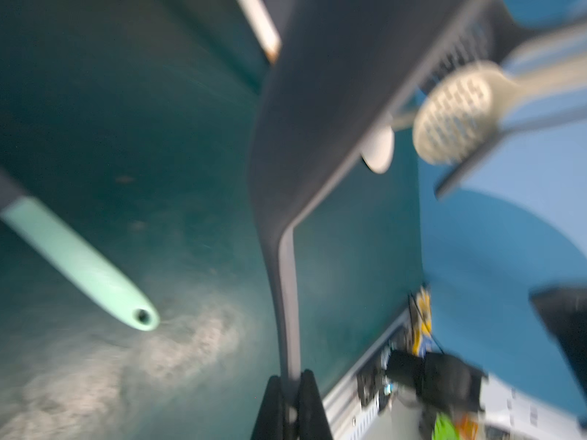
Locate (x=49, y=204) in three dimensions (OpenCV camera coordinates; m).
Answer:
(-0.145, -0.009, 0.143)

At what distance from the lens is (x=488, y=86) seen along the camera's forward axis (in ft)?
0.956

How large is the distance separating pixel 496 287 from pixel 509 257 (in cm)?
7.6

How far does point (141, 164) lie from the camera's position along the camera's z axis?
0.589ft

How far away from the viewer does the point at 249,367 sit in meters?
0.248

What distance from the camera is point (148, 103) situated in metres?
0.184

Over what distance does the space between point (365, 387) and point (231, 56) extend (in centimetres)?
48.5

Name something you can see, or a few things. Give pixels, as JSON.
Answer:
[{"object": "skimmer", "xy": [320, 114]}]

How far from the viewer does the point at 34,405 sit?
5.22 inches

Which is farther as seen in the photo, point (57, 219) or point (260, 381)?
point (260, 381)

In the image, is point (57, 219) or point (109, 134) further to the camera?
point (109, 134)

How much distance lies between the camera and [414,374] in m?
0.416

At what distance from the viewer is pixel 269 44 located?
227mm

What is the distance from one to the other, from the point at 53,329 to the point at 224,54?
23.4 centimetres

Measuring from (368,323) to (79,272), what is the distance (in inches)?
16.51

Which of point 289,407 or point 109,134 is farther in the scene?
point 109,134

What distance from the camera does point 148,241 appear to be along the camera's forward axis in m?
0.182

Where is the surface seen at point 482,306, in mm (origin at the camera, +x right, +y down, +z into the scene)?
(477, 206, 621)
